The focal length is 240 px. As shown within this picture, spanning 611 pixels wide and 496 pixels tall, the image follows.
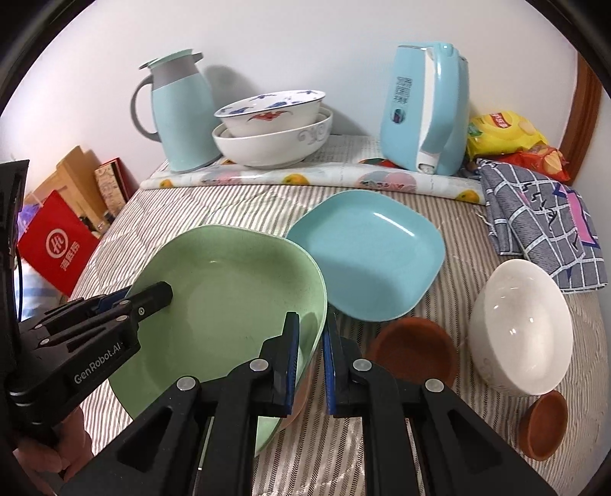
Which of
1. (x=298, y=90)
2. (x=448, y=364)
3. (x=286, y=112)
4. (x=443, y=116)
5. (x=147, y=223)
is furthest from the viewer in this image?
(x=298, y=90)

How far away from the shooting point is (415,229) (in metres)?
0.233

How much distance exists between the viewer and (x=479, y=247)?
0.770ft

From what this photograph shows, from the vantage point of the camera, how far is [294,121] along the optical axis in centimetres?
28.2

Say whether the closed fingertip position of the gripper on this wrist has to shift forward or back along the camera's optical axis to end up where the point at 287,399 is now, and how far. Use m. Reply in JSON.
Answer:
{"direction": "back", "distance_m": 0.062}

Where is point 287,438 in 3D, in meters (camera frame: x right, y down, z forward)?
(-0.018, 0.140, 0.144)

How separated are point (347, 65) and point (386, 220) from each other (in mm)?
315

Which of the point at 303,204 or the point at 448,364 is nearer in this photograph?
the point at 448,364

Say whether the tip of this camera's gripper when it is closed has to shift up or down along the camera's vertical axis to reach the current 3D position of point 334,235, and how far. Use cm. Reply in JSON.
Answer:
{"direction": "up", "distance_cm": 6.3}

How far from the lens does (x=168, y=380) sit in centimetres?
12.8

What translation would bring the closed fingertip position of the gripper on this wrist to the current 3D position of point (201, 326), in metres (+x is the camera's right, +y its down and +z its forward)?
(-0.077, 0.010, 0.018)

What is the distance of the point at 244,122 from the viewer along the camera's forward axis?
10.63 inches

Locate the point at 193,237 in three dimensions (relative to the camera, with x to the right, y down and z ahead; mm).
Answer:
(-88, -17, 162)

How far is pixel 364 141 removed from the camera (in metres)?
0.398

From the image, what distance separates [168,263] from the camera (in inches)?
6.24

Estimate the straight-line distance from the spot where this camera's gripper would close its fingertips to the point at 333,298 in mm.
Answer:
83

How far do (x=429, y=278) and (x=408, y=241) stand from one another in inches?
2.19

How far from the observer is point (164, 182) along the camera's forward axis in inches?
13.95

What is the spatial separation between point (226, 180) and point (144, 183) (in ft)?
0.697

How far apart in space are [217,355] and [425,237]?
21.9cm

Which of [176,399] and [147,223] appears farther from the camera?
[147,223]

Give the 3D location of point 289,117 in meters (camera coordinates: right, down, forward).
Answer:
(-0.028, -0.191, 0.274)

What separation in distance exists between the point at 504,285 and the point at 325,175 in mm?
250

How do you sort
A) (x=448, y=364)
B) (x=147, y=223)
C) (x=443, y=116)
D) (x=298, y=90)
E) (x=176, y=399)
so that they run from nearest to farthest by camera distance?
(x=176, y=399) < (x=448, y=364) < (x=443, y=116) < (x=147, y=223) < (x=298, y=90)

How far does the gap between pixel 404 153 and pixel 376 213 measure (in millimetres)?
128

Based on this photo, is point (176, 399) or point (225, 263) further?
point (225, 263)

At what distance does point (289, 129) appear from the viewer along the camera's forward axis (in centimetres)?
29.0
